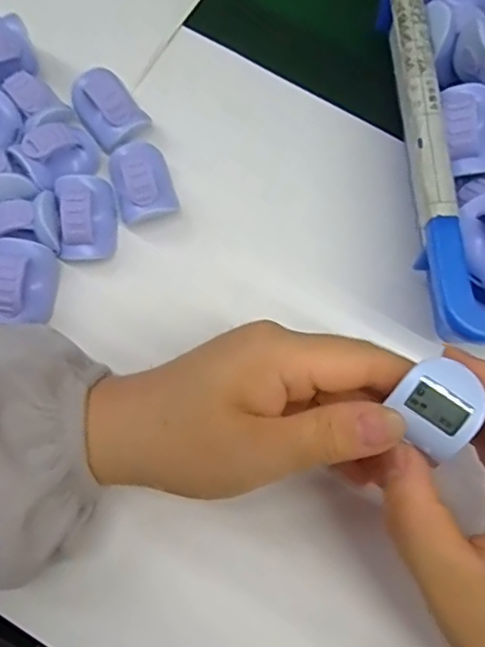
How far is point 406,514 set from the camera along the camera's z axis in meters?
0.205

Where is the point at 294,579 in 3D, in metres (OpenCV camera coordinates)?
(0.025, 0.121, 0.277)

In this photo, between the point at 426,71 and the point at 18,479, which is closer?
the point at 18,479

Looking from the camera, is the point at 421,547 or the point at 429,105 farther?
the point at 429,105

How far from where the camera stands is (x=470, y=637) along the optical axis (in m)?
0.201

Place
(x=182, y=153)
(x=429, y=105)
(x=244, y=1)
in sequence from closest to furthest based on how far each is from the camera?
(x=429, y=105) → (x=182, y=153) → (x=244, y=1)

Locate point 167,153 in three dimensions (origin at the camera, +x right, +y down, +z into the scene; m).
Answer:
(-0.041, -0.093, 0.324)

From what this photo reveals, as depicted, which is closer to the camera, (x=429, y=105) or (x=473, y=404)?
(x=473, y=404)

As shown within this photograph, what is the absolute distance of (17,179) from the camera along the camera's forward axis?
0.941 feet

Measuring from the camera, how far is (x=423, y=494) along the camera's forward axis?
0.673 ft

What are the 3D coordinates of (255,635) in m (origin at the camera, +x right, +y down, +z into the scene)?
(0.006, 0.144, 0.270)

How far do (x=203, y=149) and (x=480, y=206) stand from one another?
0.523 ft

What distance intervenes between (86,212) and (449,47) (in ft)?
0.616

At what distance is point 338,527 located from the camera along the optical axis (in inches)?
10.98

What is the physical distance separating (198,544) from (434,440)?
0.429 ft

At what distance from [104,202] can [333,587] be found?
0.717ft

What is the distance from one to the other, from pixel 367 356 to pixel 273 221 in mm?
138

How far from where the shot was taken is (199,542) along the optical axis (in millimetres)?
281

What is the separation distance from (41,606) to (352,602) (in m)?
0.140

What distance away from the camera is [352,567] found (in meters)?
0.274

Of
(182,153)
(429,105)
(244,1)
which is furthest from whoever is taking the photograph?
(244,1)

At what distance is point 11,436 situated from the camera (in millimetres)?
212

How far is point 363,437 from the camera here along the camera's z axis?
0.686ft
